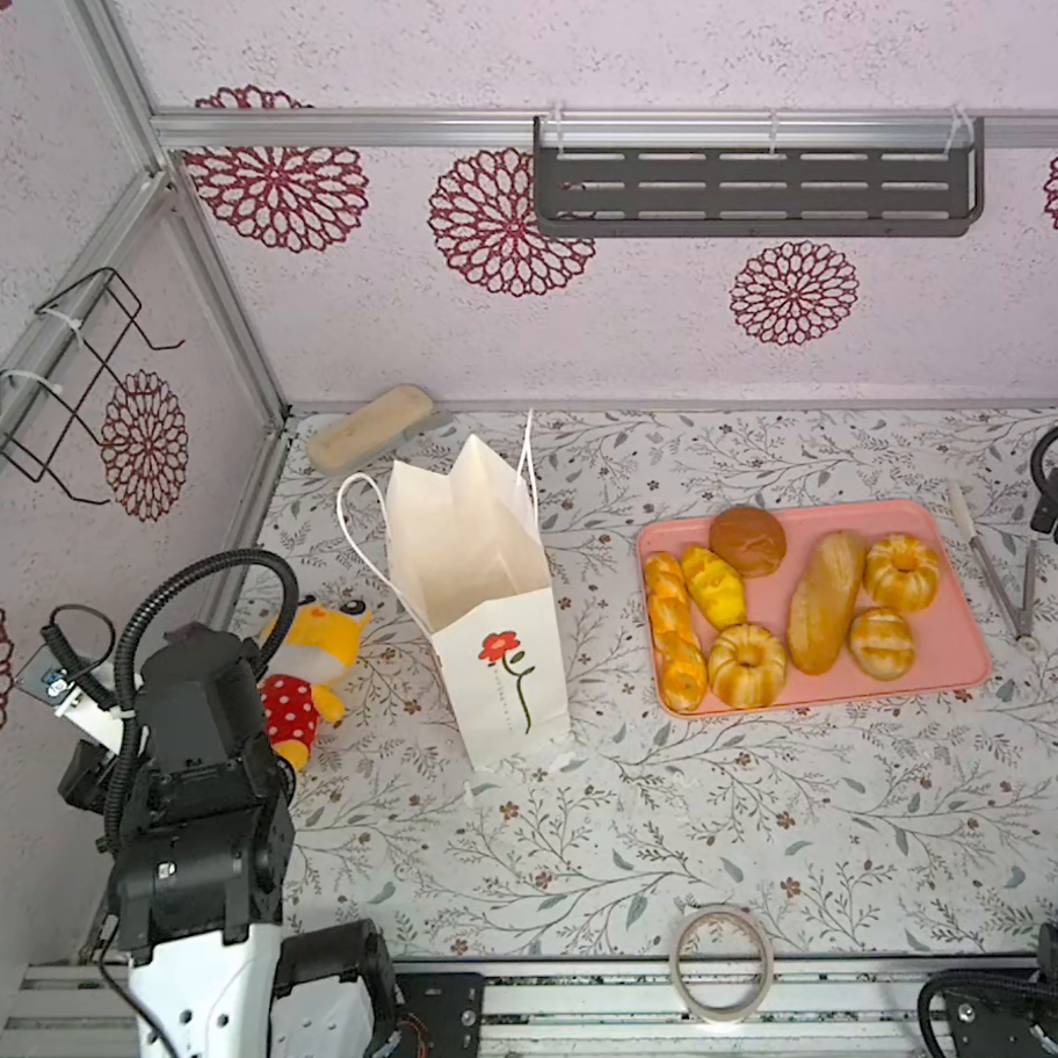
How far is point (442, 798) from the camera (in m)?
0.890
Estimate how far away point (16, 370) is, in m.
0.752
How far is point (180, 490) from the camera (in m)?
1.046
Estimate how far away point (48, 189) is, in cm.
81.2
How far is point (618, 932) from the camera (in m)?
0.808
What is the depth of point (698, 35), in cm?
88.7
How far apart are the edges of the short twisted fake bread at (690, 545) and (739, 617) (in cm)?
10.3
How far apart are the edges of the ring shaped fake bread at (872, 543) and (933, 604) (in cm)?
9.8
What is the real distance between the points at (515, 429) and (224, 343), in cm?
39.8
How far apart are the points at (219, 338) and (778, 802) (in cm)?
90.9
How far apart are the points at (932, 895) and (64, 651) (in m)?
0.755
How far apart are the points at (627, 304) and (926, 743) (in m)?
0.655
